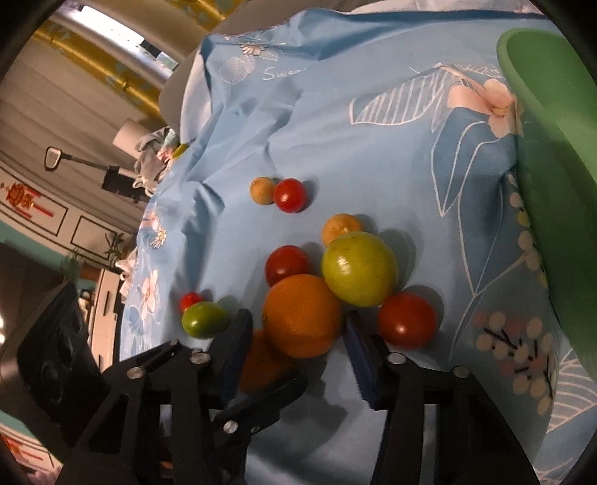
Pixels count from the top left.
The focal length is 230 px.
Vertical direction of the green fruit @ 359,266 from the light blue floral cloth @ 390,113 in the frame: down
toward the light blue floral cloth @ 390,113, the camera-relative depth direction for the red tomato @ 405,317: farther
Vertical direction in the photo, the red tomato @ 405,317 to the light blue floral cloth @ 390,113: up.
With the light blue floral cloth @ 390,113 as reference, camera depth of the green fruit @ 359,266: closer.
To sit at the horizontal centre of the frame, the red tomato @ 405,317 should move left.
